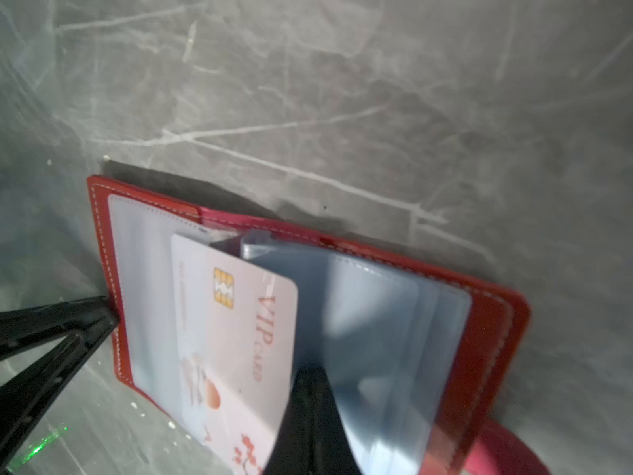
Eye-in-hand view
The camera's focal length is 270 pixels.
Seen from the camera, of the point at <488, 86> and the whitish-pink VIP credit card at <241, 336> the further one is the whitish-pink VIP credit card at <241, 336>.
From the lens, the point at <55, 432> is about 195 mm away.
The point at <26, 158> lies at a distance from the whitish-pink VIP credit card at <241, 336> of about 139 mm.
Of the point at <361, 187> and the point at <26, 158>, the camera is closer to the point at <361, 187>.
